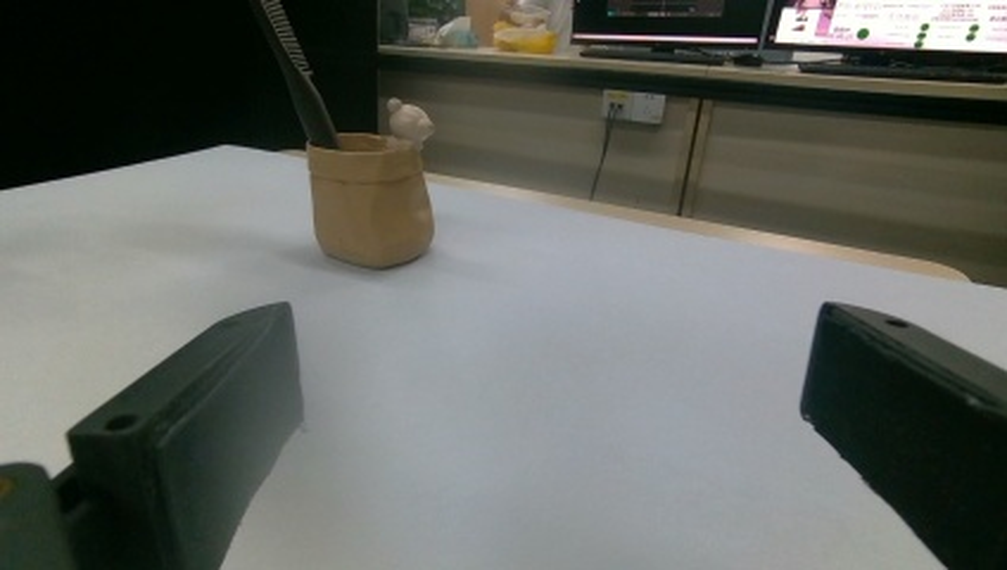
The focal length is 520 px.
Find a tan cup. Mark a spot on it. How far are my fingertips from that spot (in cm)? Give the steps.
Where the fingertips would meet: at (543, 314), depth: about 11.2 cm
Tan cup: at (369, 184), depth: about 32.6 cm
Ahead = object depth - fingertip depth = 32.6 - 11.2 = 21.4 cm
Right of the fingertips: about -9.3 cm
Down from the fingertips: about -7.0 cm
Distance = sqrt(ahead^2 + right^2 + down^2) = sqrt(21.4^2 + (-9.3)^2 + (-7.0)^2) = 24.4 cm
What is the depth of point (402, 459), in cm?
20.0
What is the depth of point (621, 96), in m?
1.419
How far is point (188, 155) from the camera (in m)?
0.608
